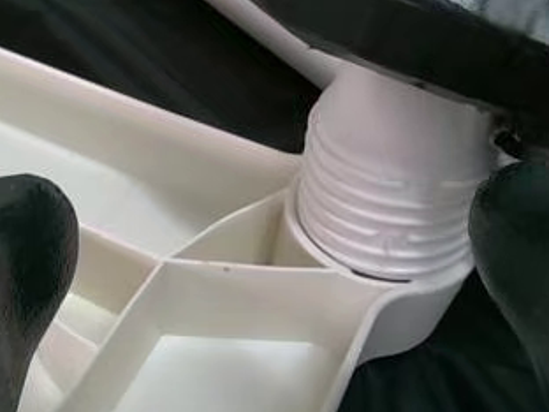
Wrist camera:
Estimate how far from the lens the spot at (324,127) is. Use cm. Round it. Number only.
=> 19
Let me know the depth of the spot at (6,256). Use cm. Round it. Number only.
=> 8
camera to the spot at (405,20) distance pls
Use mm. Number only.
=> 130
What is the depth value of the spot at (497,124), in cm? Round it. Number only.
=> 17
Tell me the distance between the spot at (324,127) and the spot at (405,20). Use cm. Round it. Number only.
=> 6
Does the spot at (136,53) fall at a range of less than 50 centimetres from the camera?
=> Yes
